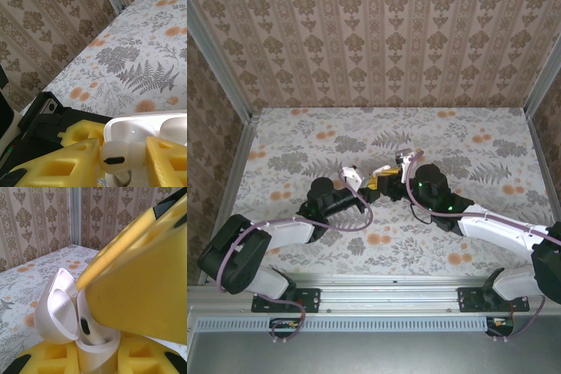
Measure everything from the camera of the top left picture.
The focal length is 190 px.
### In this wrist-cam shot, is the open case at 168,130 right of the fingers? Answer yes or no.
Yes

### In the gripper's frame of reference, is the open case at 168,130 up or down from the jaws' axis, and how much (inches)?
up by 0.2

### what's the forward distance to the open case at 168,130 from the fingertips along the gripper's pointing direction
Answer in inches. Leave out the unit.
0.2

